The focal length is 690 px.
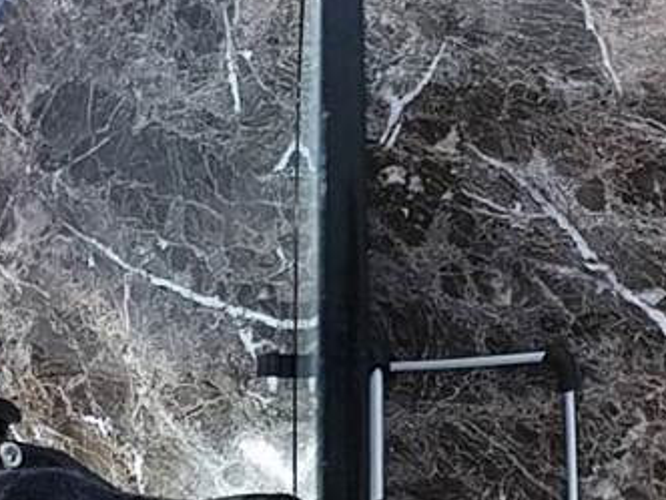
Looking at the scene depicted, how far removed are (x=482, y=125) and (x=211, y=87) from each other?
196 millimetres

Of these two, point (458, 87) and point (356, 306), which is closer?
point (356, 306)

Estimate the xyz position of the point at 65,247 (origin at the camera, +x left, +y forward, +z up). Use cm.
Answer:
(20.5, 50.0, -0.1)

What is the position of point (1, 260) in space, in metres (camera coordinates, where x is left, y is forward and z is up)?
(0.281, 0.538, -0.013)

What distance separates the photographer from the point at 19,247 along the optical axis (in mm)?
527

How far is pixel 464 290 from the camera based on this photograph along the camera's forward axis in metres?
0.351

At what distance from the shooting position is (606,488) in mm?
300

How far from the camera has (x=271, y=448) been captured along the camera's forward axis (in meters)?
0.388

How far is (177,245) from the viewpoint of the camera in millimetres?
446

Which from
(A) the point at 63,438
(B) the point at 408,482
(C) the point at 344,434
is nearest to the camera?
(C) the point at 344,434

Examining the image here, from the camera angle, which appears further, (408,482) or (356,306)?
(408,482)

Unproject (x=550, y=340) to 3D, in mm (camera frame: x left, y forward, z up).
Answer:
(-107, 326, -46)

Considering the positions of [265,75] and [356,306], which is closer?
[356,306]

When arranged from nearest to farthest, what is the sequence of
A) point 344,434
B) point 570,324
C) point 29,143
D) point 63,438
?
point 344,434 < point 570,324 < point 63,438 < point 29,143

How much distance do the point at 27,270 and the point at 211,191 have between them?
0.193 metres

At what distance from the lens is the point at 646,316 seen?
305 millimetres

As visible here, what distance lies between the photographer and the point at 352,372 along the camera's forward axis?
7.6 cm

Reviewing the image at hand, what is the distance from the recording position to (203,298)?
42.8cm

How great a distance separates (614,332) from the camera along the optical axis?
1.022 feet

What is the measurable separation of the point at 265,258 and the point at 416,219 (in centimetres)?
9.7

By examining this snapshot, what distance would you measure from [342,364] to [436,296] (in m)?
0.286

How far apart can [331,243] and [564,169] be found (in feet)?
0.937

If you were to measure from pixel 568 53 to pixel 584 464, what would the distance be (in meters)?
0.212
